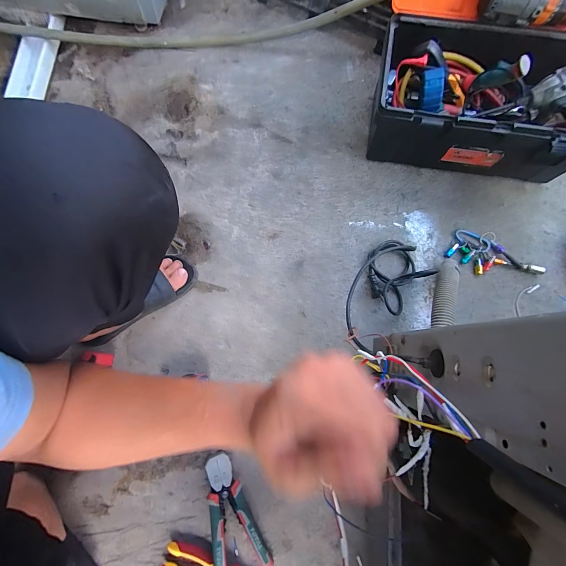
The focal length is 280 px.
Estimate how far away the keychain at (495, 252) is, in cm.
60.2
